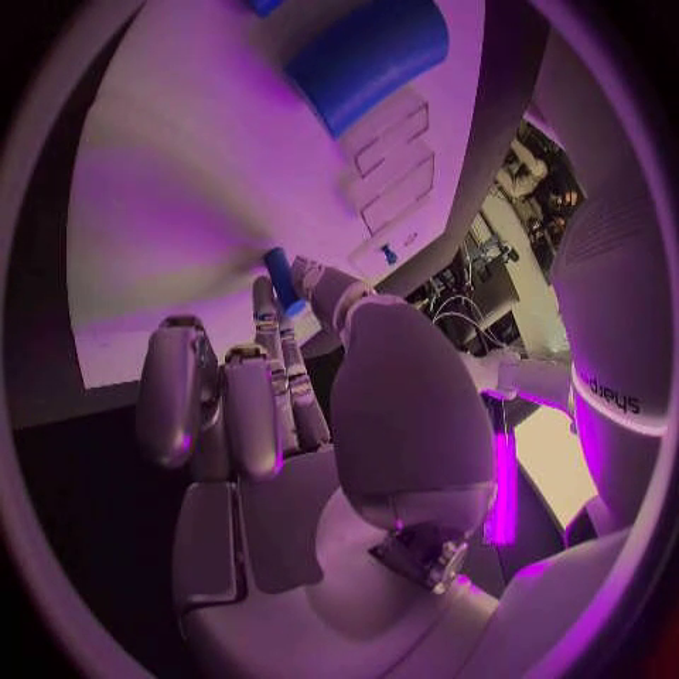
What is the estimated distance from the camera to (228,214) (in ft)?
0.298

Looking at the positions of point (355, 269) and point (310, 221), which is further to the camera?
point (355, 269)

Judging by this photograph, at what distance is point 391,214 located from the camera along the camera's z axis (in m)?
0.149

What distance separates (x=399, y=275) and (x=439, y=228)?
128 millimetres

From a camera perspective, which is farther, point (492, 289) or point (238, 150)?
point (492, 289)

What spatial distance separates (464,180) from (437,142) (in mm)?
116

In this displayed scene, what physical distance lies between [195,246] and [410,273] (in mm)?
451

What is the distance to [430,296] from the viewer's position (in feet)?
4.505

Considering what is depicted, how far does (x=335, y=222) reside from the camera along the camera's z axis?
0.152 metres

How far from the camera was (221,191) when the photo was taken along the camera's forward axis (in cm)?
7.8

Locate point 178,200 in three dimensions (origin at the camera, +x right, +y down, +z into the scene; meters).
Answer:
(-0.077, -0.054, 0.065)

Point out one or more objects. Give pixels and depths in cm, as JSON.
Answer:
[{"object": "small blue peg", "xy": [283, 277], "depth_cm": 12.1}]

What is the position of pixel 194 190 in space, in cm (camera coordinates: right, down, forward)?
(-6.9, -5.8, 6.7)

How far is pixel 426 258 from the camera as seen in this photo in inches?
15.65

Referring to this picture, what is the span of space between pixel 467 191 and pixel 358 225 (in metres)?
0.205

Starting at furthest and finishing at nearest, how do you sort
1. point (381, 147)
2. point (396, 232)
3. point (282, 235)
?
point (396, 232), point (282, 235), point (381, 147)

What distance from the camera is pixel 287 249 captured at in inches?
5.84

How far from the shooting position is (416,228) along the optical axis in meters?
0.233
